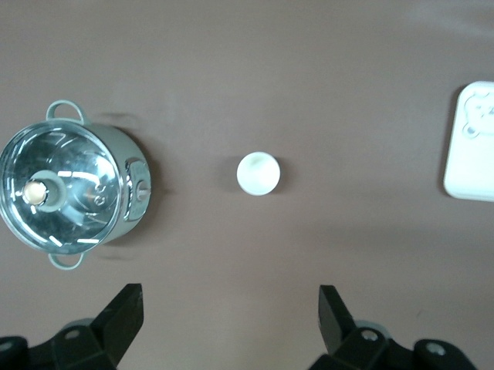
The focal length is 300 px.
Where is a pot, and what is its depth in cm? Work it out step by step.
Position in the image: (76, 177)
Edge pixels: (19, 236), (123, 132)
Apparent size = √((123 - 19)² + (236 - 132)²) = 147 px
Real size ≈ 26.6 cm
Distance = focal length · real size / apparent size = 300 · 26.6 / 147 = 54.3 cm
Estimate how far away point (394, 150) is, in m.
0.596
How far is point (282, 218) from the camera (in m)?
0.631
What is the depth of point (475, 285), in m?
0.610
